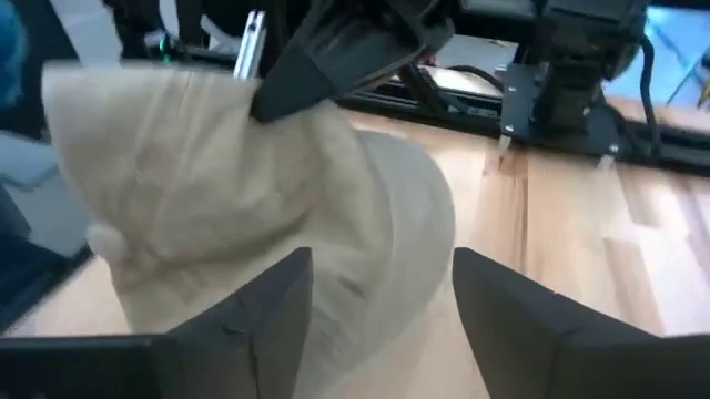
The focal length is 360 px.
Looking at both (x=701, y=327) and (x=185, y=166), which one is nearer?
(x=185, y=166)

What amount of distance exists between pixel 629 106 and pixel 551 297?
499mm

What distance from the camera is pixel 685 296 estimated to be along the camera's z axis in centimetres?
26.9

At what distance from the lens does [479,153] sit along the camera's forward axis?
40.2 centimetres

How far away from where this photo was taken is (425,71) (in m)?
0.430

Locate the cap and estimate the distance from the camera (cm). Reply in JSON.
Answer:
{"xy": [222, 190], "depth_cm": 15.0}

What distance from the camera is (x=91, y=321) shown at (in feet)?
0.808

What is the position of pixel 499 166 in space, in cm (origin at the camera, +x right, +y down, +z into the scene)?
(15.7, -3.7, 38.5)

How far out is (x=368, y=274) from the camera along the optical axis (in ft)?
0.515

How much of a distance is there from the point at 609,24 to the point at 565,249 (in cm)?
20.6

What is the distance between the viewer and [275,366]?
70 millimetres

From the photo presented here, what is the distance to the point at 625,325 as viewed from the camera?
0.202 feet

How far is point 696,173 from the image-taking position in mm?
375

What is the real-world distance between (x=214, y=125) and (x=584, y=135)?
1.280ft

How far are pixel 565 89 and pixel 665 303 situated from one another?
0.223m

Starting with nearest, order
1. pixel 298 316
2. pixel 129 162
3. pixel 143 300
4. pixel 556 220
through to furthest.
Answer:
pixel 298 316 → pixel 129 162 → pixel 143 300 → pixel 556 220

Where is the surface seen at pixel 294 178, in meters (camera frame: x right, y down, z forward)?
(-0.026, -0.010, 0.161)

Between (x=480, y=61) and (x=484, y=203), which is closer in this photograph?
(x=484, y=203)
